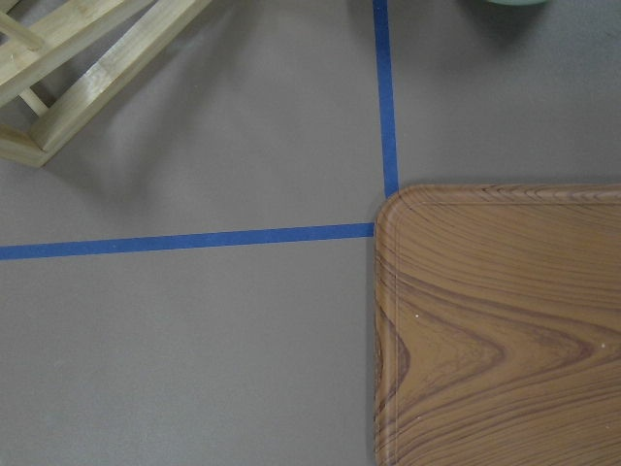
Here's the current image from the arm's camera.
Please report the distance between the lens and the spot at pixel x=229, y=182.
12.7 inches.
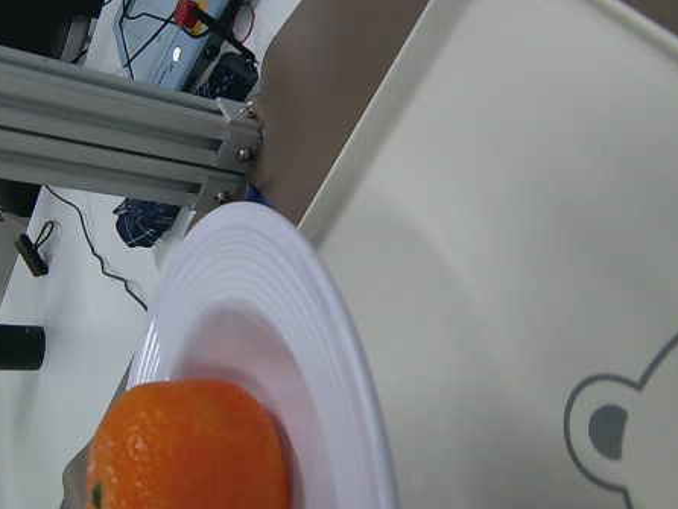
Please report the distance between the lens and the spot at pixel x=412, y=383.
12.0 inches.
